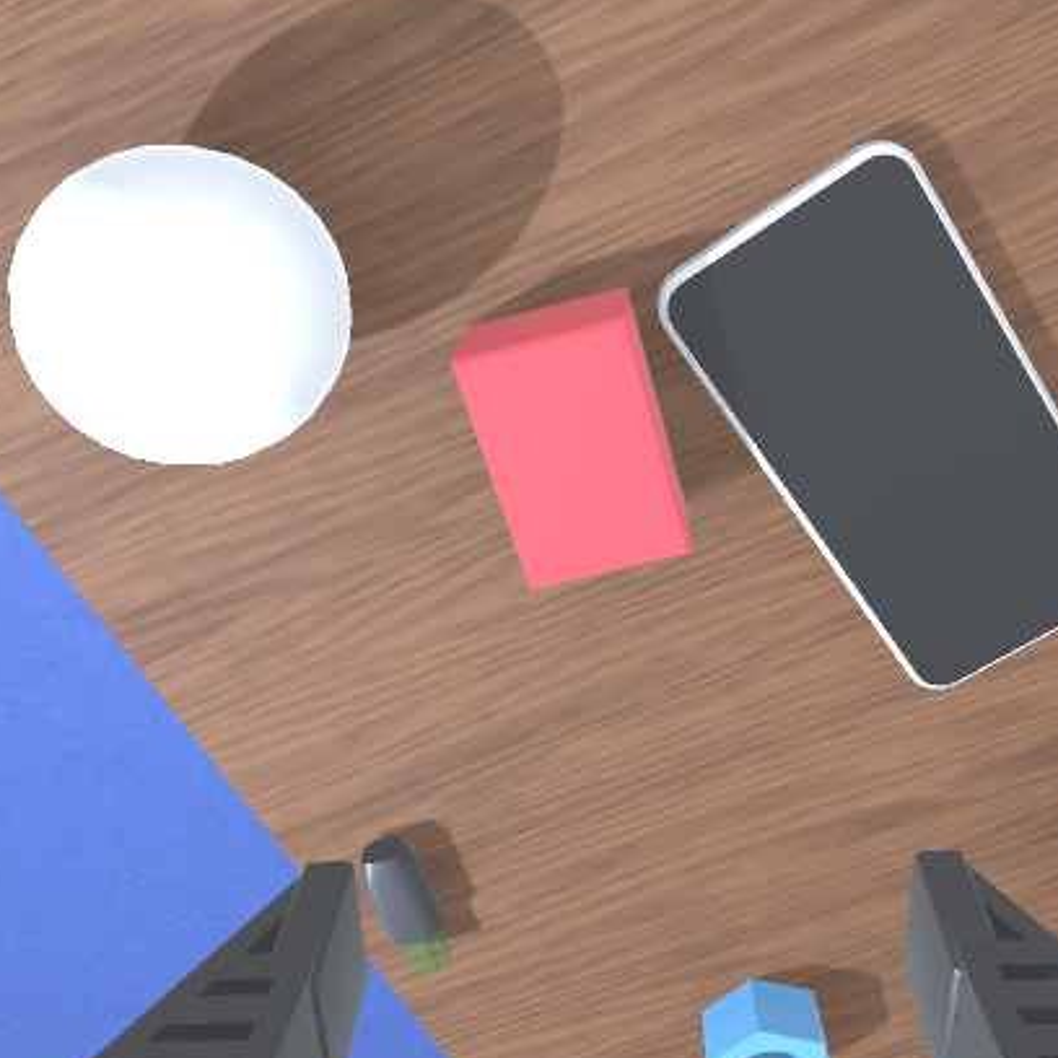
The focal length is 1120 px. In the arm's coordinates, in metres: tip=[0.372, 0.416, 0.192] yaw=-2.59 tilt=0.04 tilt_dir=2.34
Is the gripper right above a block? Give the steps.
Block: at (574, 436)
Going straight down, the gripper lands at: (624, 442)
Offset right in the picture ~ -0.011 m
Offset up in the picture ~ 0.002 m
Picture right, in the arm's axes = (cos(yaw), sin(yaw)) = (cos(-2.59), sin(-2.59)) = (-0.852, -0.524)
Picture up, in the arm's axes = (-sin(yaw), cos(yaw)) = (0.524, -0.852)
Move = offset right * picture right + offset up * picture up = -0.011 * (-0.852, -0.524) + 0.002 * (0.524, -0.852) = (0.010, 0.004) m
New position = tip + move = (0.372, 0.416) + (0.010, 0.004) = (0.382, 0.420) m
Distance to move = sqrt(0.010**2 + 0.004**2) = 0.011 m
Lined up (within 0.02 m)? 0.011 < 0.02, so yes
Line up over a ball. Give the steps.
Ball: at (180, 304)
Going straight down, the gripper lands at: (624, 442)
Offset right in the picture ~ -0.082 m
Offset up in the picture ~ 0.046 m
Picture right, in the arm's axes = (cos(yaw), sin(yaw)) = (cos(-2.59), sin(-2.59)) = (-0.852, -0.524)
Picture up, in the arm's axes = (-sin(yaw), cos(yaw)) = (0.524, -0.852)
Move = offset right * picture right + offset up * picture up = -0.082 * (-0.852, -0.524) + 0.046 * (0.524, -0.852) = (0.094, 0.004) m
New position = tip + move = (0.372, 0.416) + (0.094, 0.004) = (0.466, 0.420) m
Distance to move = sqrt(0.094**2 + 0.004**2) = 0.094 m
Lined up before moving (within 0.02 m)? 0.094 >= 0.02, so no
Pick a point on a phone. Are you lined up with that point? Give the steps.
Phone: at (901, 416)
Going straight down, the gripper lands at: (624, 442)
Offset right in the picture ~ 0.069 m
Offset up in the picture ~ -0.002 m
Picture right, in the arm's axes = (cos(yaw), sin(yaw)) = (cos(-2.59), sin(-2.59)) = (-0.852, -0.524)
Picture up, in the arm's axes = (-sin(yaw), cos(yaw)) = (0.524, -0.852)
Move = offset right * picture right + offset up * picture up = 0.069 * (-0.852, -0.524) + (-0.002) * (0.524, -0.852) = (-0.060, -0.034) m
New position = tip + move = (0.372, 0.416) + (-0.060, -0.034) = (0.312, 0.382) m
Distance to move = sqrt((-0.060)**2 + (-0.034)**2) = 0.069 m
Lined up (within 0.02 m)? 0.069 >= 0.02, so no
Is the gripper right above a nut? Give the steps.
Nut: at (766, 1028)
Going straight down, the gripper lands at: (624, 442)
Offset right in the picture ~ 0.043 m
Offset up in the picture ~ -0.209 m
Picture right, in the arm's axes = (cos(yaw), sin(yaw)) = (cos(-2.59), sin(-2.59)) = (-0.852, -0.524)
Picture up, in the arm's axes = (-sin(yaw), cos(yaw)) = (0.524, -0.852)
Move = offset right * picture right + offset up * picture up = 0.043 * (-0.852, -0.524) + (-0.209) * (0.524, -0.852) = (-0.146, 0.156) m
New position = tip + move = (0.372, 0.416) + (-0.146, 0.156) = (0.226, 0.572) m
Distance to move = sqrt((-0.146)**2 + 0.156**2) = 0.214 m
Lined up (within 0.02 m)? 0.214 >= 0.02, so no
